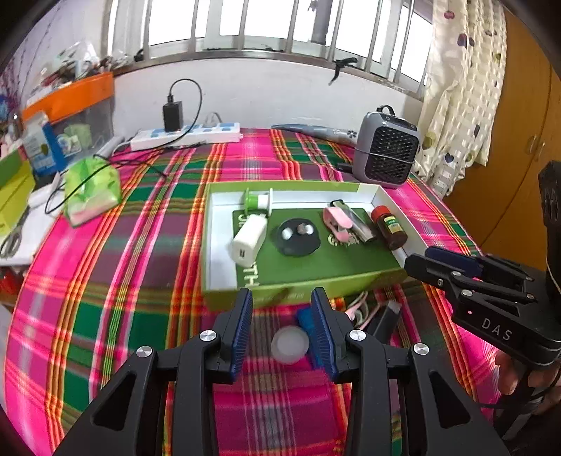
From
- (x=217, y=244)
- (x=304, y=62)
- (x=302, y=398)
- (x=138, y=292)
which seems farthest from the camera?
(x=304, y=62)

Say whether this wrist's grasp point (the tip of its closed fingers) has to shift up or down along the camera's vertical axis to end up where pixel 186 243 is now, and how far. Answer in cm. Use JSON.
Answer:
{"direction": "up", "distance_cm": 2.9}

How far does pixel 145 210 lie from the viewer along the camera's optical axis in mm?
244

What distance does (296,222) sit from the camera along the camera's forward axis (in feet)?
0.726

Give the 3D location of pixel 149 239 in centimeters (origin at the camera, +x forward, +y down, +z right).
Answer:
(21.4, 0.1, -14.8)

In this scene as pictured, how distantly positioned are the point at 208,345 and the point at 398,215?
0.880ft

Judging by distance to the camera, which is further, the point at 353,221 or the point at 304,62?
the point at 304,62

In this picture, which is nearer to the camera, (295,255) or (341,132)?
(295,255)

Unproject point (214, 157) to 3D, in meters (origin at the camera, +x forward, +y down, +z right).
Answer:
(0.353, -0.144, -0.116)

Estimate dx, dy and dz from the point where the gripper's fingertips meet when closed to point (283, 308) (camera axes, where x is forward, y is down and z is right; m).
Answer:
(0.050, 0.026, 0.003)

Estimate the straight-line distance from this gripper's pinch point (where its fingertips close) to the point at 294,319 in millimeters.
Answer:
57

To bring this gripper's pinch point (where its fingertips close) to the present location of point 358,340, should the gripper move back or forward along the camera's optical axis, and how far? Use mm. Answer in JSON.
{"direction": "back", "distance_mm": 57}

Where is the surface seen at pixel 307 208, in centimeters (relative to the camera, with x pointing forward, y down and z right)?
(27.7, -3.8, 3.6)

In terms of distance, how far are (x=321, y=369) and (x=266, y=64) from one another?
67.7 centimetres

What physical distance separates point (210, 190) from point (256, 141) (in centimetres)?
25.0

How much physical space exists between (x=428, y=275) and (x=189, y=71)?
0.674 metres

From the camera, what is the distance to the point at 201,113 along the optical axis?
525mm

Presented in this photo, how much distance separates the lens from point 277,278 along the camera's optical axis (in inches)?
7.84

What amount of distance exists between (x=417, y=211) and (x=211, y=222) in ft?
1.086

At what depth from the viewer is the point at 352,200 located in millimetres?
298

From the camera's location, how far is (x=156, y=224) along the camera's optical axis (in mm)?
230

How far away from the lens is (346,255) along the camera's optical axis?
0.229 metres

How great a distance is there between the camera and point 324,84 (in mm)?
532

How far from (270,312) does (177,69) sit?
64.1cm

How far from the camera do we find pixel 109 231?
0.212m

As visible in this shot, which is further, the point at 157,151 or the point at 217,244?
the point at 157,151

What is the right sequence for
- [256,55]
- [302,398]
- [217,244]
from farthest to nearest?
[256,55] → [217,244] → [302,398]
